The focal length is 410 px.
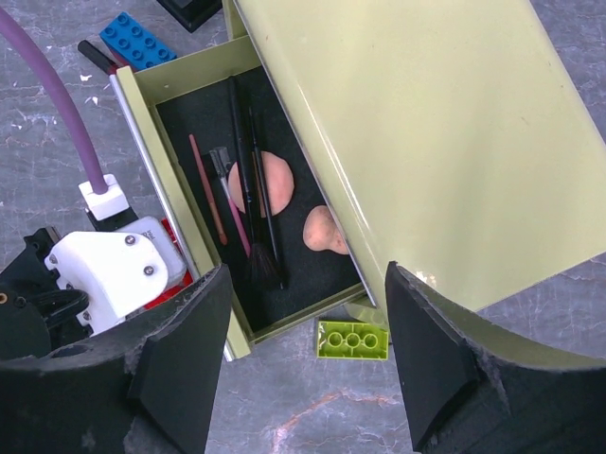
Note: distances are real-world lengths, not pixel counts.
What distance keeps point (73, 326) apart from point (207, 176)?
19.3 centimetres

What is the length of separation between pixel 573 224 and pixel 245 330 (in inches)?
10.03

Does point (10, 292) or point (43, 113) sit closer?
point (10, 292)

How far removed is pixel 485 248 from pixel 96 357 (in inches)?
7.61

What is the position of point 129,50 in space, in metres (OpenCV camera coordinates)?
(-0.155, -0.158, 0.368)

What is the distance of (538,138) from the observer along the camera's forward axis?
21.3 cm

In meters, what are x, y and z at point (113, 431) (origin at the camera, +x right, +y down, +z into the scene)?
(-0.029, 0.031, 0.063)

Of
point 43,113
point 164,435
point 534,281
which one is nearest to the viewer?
point 164,435

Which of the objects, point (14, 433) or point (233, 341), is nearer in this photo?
point (14, 433)

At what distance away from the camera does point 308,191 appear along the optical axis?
37.8 centimetres

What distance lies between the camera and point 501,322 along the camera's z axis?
39.9cm

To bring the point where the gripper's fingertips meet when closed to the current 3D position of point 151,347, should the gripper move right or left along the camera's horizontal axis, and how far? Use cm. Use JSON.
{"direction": "left", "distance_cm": 3.0}

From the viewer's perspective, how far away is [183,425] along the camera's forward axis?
0.094 m

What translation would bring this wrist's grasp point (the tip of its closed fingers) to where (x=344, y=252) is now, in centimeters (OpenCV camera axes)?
(3.4, 0.4, 20.3)

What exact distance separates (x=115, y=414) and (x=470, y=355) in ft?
0.194

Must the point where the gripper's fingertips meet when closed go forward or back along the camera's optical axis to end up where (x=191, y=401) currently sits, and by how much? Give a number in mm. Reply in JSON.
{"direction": "back", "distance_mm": 49}

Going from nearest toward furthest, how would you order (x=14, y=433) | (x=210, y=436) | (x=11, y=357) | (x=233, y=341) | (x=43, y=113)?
(x=14, y=433)
(x=11, y=357)
(x=233, y=341)
(x=210, y=436)
(x=43, y=113)

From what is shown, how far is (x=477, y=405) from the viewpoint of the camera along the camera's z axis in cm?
6.7

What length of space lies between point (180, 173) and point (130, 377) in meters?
0.321

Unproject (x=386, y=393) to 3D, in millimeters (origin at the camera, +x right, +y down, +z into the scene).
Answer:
(79, 157, 381)

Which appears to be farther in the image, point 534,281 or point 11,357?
point 534,281

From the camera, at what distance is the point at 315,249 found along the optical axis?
349 mm

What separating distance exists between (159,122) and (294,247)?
168 millimetres

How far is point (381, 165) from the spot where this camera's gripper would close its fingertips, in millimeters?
94

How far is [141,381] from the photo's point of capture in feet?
0.234

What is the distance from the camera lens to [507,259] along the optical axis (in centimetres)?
21.0

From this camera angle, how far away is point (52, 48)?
402mm
